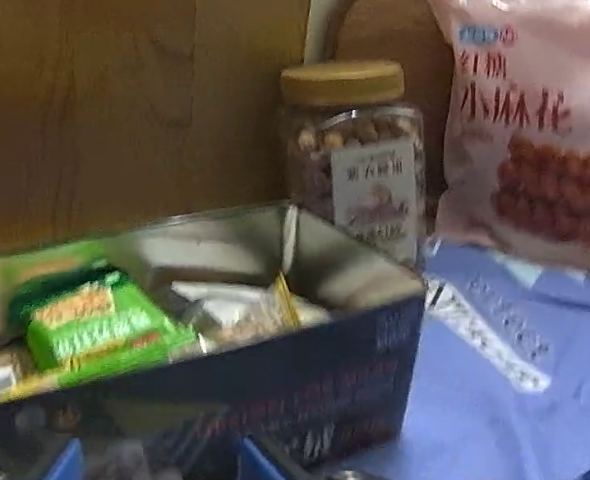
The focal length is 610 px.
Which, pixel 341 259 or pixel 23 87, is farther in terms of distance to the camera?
pixel 23 87

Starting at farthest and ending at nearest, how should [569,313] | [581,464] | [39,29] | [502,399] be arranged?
[569,313]
[39,29]
[502,399]
[581,464]

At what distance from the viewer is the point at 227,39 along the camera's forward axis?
1.430ft

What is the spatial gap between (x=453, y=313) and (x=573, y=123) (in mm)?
185

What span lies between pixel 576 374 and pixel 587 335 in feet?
0.164

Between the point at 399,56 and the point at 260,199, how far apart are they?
0.171m

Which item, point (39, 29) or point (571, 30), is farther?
point (571, 30)

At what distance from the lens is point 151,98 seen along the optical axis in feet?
1.421

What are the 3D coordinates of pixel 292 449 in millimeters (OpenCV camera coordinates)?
(1, 91, 257)

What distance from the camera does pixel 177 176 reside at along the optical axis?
0.468m

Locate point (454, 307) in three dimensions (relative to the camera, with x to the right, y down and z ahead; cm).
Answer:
(11.2, 4.5, 41.5)

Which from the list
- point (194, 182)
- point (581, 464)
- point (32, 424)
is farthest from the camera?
point (194, 182)

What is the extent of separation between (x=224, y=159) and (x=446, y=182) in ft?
0.679

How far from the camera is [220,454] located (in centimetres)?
23.3

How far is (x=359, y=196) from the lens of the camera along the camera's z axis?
0.422 meters

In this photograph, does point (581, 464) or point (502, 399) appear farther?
point (502, 399)

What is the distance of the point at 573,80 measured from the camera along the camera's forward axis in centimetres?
44.2

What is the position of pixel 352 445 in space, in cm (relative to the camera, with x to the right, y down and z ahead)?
(3.0, 9.6, 28.0)

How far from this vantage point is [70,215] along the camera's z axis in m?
0.445

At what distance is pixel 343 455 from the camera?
27.9cm

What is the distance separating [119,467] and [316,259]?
17.6cm

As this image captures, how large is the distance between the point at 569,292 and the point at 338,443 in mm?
256

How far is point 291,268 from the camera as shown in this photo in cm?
37.3
